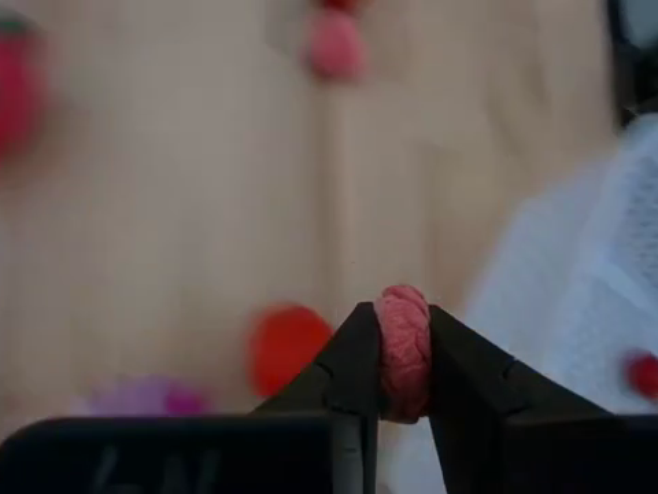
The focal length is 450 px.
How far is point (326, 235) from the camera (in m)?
0.218
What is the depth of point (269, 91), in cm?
22.0
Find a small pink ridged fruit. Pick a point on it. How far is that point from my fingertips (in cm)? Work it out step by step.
Where the fingertips would meet: pixel (399, 329), depth ≈ 11.0 cm
Small pink ridged fruit: pixel (405, 314), depth ≈ 9.3 cm
Ahead = object depth − fingertip depth = 9.3 − 11.0 = -1.7 cm
Right of the fingertips ≈ 0.0 cm
Down from the fingertips ≈ -0.6 cm
Straight-line distance = √(ahead² + right² + down²) = √((-1.7)² + 0.0² + (-0.6)²) = 1.8 cm
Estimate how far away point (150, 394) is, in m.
0.182
